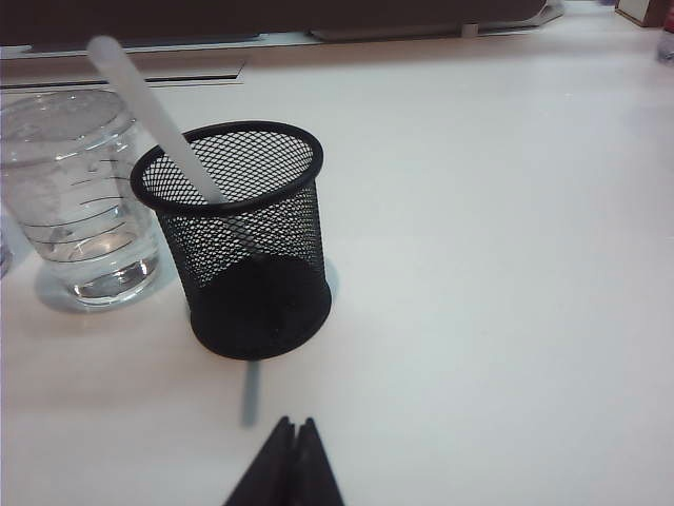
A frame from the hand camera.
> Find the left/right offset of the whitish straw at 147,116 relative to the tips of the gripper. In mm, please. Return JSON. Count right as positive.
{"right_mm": -48}
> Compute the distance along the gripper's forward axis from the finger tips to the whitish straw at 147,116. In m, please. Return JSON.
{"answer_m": 0.074}
